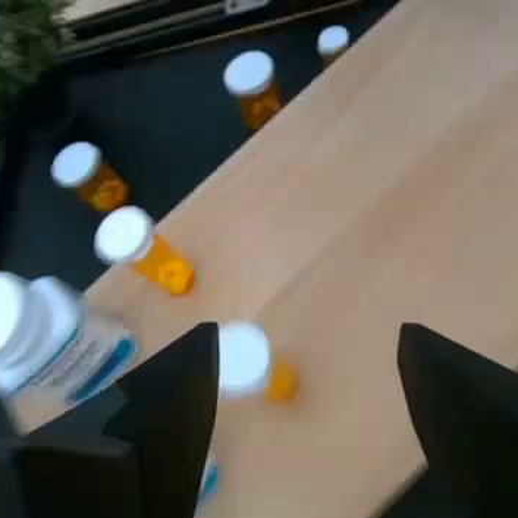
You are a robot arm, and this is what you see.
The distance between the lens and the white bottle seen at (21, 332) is 189 millimeters.
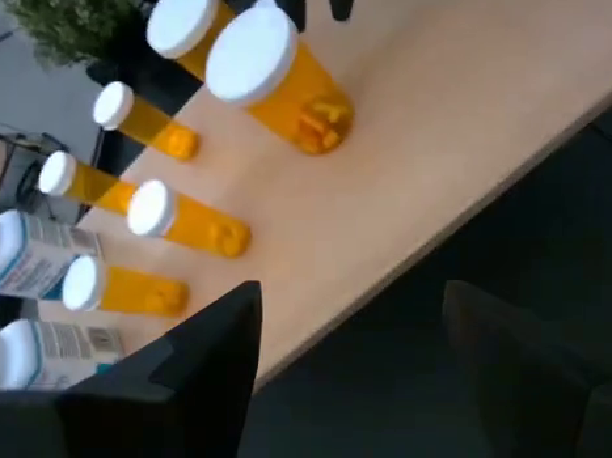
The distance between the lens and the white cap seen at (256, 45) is 179 millimeters.
